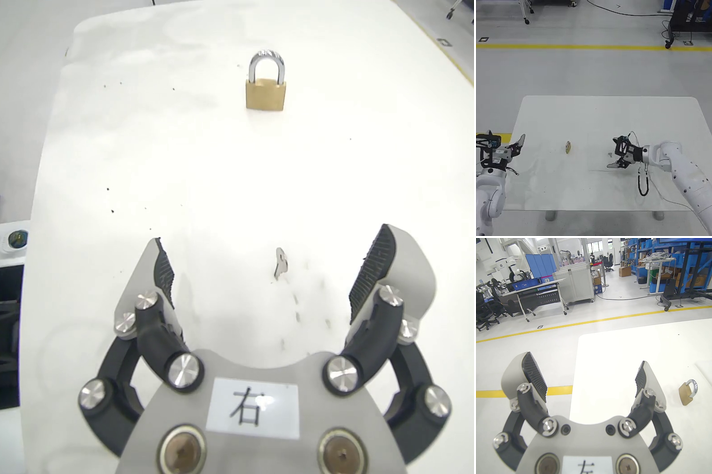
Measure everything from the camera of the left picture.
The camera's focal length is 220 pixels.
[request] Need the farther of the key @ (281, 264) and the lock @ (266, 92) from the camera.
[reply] the lock
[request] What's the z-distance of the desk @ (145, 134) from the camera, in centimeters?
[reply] 24.8 cm
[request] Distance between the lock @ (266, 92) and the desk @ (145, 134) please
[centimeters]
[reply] 14.7 cm
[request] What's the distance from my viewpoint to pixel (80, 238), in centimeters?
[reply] 21.1 cm
